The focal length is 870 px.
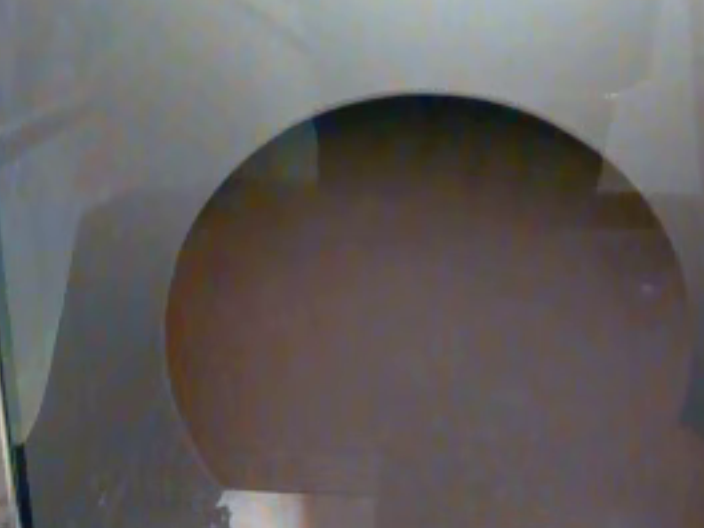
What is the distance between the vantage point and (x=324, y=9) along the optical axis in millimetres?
73

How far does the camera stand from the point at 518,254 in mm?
78

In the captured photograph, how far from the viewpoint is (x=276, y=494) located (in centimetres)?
8.6

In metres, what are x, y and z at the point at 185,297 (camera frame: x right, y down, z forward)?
(-0.015, 0.003, 0.081)

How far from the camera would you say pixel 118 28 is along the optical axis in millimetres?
75

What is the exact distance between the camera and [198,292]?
0.266 feet

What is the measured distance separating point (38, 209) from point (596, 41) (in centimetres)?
5.1

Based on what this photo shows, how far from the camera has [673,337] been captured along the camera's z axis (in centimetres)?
7.9

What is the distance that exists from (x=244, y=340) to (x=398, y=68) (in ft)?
0.094

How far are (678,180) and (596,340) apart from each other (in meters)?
0.016

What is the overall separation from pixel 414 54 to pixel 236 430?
3.9 cm

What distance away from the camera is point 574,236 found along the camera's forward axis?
3.02 inches

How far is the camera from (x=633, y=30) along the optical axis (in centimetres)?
7.2

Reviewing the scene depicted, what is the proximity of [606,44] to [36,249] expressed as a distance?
54 mm

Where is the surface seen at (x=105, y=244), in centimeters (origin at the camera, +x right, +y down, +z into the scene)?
(-2.2, -0.2, 8.1)

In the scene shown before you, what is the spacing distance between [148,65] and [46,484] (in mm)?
43

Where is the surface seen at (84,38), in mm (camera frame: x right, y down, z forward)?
(-23, -19, 76)

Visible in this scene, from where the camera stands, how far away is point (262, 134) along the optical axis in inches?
3.02
